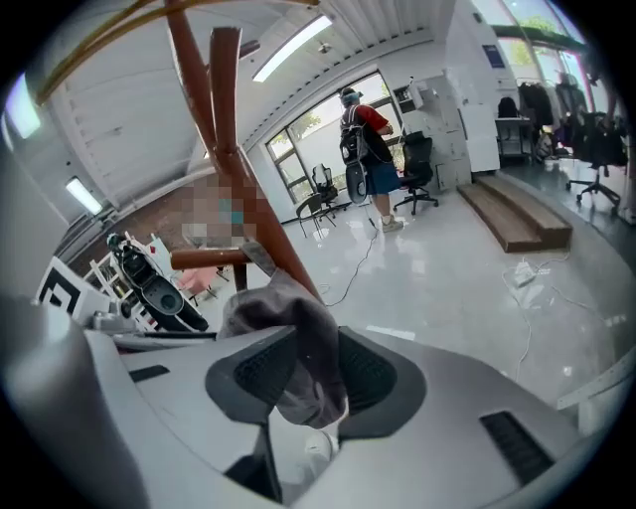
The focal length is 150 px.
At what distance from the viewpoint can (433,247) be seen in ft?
3.848

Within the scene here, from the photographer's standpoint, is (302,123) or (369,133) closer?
(369,133)

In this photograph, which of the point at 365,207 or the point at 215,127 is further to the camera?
the point at 365,207

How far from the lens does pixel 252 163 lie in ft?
12.953

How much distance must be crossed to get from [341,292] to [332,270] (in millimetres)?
372

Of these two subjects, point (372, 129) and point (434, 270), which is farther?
point (372, 129)

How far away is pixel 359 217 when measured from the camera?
2.606m

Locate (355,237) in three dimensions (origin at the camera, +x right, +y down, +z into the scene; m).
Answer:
(0.510, -0.210, 2.028)

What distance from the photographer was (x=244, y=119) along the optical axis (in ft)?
8.233

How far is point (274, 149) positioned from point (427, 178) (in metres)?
3.904

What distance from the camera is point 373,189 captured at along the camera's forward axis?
1582 mm

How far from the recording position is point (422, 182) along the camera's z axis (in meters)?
1.789

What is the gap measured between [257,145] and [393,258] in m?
4.580

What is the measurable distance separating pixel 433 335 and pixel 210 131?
1.048 meters

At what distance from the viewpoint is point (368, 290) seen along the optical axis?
1.130 m

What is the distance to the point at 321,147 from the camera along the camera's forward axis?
3.186m

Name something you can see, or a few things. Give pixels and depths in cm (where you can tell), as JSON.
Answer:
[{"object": "cap", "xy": [316, 348]}, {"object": "pole", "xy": [239, 168], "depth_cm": 11.7}]

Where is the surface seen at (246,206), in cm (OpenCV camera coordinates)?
(-6.6, -4.3, 12.8)
